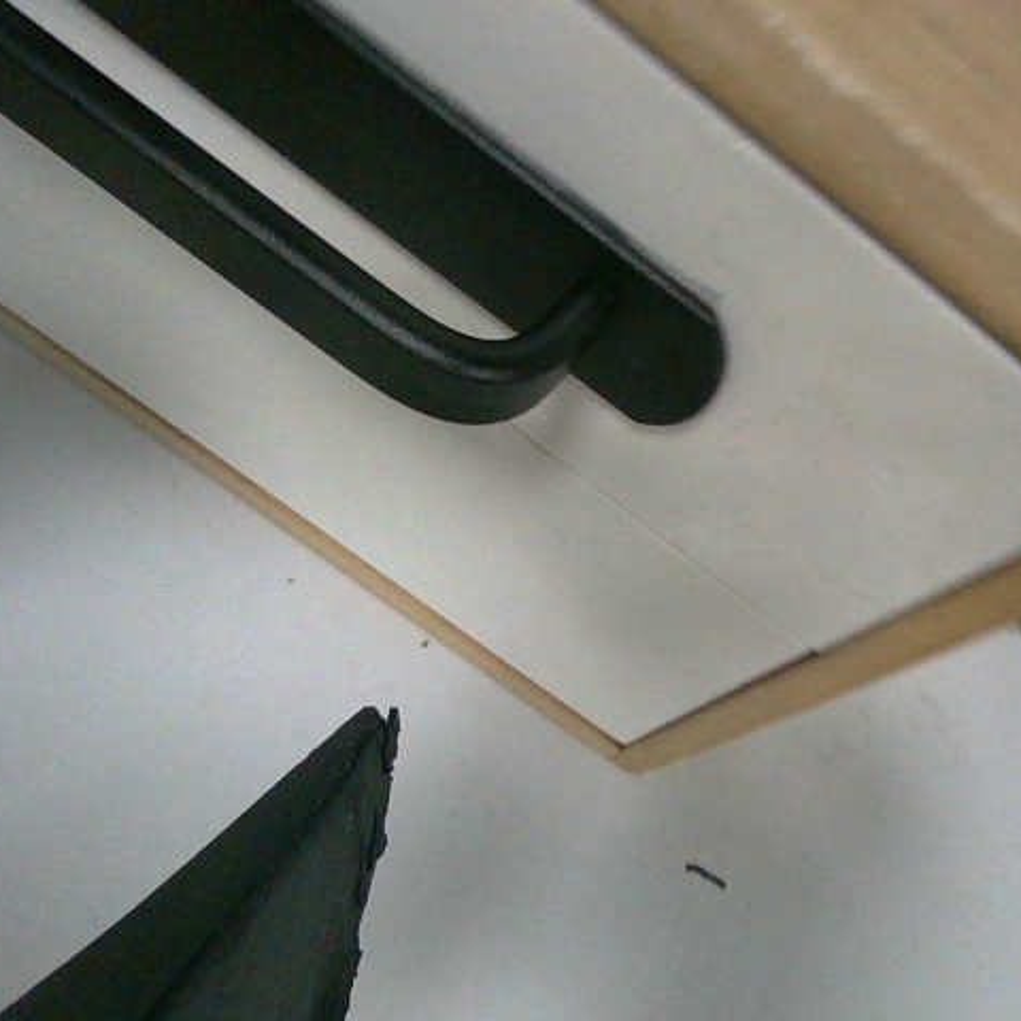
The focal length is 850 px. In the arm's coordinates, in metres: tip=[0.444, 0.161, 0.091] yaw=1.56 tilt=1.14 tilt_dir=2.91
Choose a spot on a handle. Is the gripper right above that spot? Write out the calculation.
Handle: pixel (345, 305)
Spot straight below the gripper: (390, 900)
Error right in the image: about -0.049 m
Error up in the image: about 0.048 m
Image right, in the arm's axes = (cos(yaw), sin(yaw)) = (cos(1.56), sin(1.56)) = (0.011, 1.000)
Image up, in the arm's axes = (-sin(yaw), cos(yaw)) = (-1.000, 0.011)
Move = error right * image right + error up * image up = -0.049 * (0.011, 1.000) + 0.048 * (-1.000, 0.011) = (-0.049, -0.048) m
New position = tip + move = (0.444, 0.161) + (-0.049, -0.048) = (0.395, 0.113) m
Distance to move = sqrt((-0.049)^2 + (-0.048)^2) = 0.069 m
Lined up (within 0.02 m)? 0.069 >= 0.02, so no
